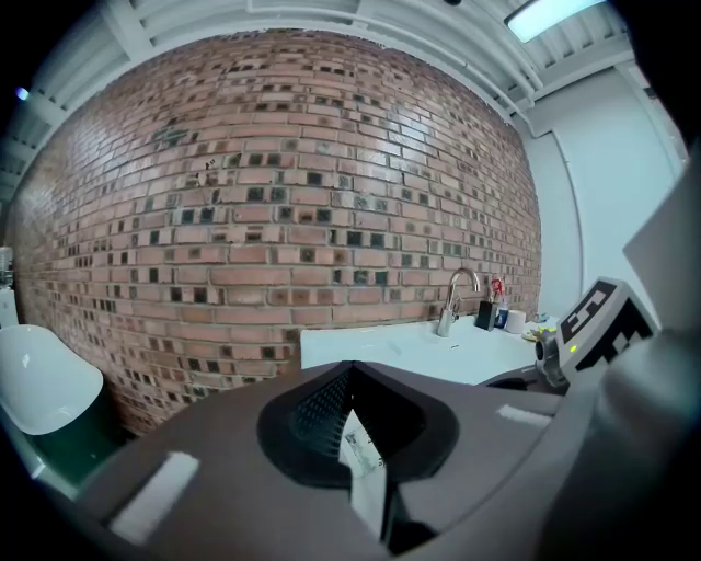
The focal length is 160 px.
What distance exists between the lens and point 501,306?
2.020 ft

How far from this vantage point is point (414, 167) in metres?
0.547

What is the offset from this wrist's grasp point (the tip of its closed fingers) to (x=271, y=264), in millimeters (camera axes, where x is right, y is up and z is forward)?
(-237, 98, 342)

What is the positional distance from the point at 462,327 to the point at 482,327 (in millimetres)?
102

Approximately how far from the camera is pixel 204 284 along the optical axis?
0.402m

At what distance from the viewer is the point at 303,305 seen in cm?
48.6

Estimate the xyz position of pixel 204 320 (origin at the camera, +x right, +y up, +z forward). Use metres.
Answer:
(-0.452, -0.127, 0.408)

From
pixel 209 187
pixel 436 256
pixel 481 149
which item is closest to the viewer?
pixel 209 187

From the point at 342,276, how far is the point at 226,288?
355 millimetres

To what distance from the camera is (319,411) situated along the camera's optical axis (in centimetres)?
6.6

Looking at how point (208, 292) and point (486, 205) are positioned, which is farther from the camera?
point (486, 205)

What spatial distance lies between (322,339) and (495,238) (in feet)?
3.228

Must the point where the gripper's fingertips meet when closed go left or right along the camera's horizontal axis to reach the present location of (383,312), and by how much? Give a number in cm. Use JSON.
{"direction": "right", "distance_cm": 11.0}

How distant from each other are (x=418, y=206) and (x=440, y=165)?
26.1cm

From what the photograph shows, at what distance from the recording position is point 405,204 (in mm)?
548

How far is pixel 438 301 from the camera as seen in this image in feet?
2.036

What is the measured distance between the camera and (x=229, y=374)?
437 millimetres

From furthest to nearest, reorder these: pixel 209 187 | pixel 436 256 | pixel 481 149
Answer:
1. pixel 481 149
2. pixel 436 256
3. pixel 209 187

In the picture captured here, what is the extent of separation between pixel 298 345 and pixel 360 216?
45.9 cm

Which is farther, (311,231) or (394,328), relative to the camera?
(394,328)

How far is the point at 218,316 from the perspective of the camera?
1.379 feet

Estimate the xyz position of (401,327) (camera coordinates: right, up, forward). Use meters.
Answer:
(0.185, -0.170, 0.568)

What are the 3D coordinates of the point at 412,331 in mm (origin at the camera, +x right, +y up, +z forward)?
(226, -187, 563)

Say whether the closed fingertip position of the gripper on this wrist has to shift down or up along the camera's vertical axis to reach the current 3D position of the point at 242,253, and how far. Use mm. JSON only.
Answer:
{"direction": "up", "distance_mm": 130}

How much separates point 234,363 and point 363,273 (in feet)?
1.695

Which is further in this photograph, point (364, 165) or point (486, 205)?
point (486, 205)

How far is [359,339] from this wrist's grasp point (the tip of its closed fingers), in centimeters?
41.1
